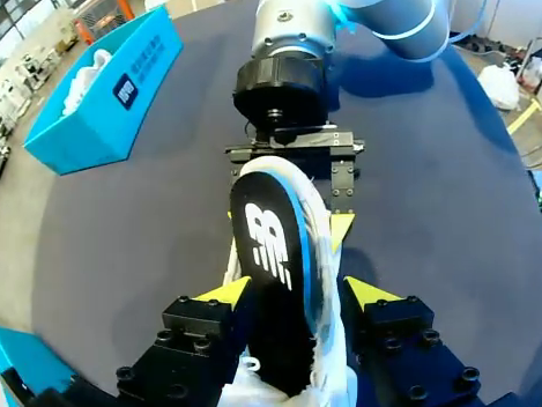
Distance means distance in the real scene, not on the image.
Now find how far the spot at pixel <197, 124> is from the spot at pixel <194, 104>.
54 mm.
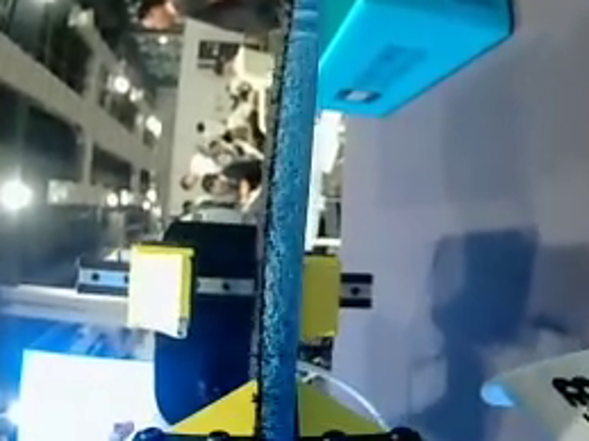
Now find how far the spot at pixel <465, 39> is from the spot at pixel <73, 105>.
8367 mm.
